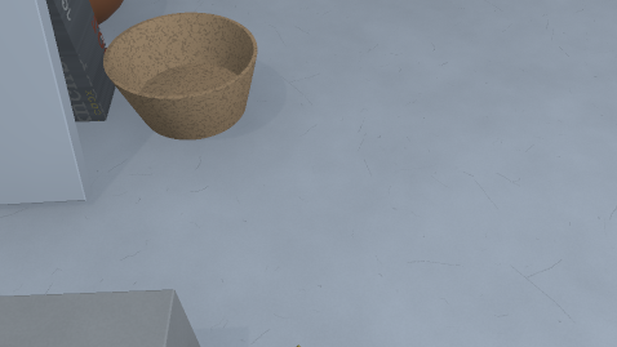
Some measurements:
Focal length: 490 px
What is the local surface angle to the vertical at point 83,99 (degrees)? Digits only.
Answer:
0
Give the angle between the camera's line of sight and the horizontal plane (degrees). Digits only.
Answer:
46
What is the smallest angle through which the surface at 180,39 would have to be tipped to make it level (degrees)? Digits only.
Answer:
74
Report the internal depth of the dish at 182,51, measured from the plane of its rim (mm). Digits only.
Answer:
25
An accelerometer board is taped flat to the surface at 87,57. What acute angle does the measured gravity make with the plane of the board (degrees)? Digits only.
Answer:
0
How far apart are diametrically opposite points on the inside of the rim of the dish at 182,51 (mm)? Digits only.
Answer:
70
